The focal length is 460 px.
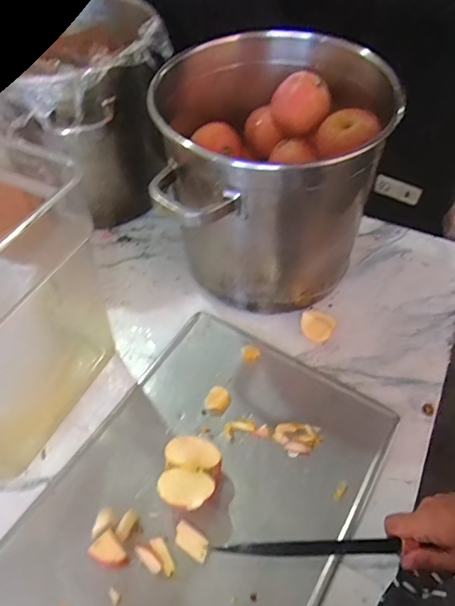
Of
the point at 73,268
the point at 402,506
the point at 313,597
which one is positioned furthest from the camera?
the point at 73,268

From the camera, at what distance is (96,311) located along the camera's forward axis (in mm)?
665

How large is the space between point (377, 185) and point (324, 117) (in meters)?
1.065

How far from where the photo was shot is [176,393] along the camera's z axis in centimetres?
64.5

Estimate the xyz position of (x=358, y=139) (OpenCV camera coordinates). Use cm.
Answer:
(16.5, -20.7, 57.9)

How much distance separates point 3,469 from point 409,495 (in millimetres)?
493

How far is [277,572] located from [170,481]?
15.4 centimetres

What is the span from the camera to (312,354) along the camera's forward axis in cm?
67.8

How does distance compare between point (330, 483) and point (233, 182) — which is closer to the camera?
point (233, 182)

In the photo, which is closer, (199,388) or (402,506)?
(402,506)

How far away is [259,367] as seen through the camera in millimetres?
654

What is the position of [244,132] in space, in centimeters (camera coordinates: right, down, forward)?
(2.7, -26.9, 72.4)

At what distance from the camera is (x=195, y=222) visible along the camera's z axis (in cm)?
52.3

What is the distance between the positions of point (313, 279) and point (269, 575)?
40.0 centimetres

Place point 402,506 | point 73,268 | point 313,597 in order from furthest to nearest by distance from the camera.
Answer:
point 73,268 > point 402,506 > point 313,597

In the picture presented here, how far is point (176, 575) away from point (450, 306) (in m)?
0.539

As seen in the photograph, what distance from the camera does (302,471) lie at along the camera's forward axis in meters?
0.572

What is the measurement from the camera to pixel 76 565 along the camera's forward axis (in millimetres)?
507

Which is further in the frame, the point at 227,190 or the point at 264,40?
the point at 264,40

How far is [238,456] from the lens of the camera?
584 mm

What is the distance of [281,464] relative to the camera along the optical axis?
1.896 ft

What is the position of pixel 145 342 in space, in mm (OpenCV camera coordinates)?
(-125, 60, 703)

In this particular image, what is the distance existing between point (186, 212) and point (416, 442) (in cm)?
41.1
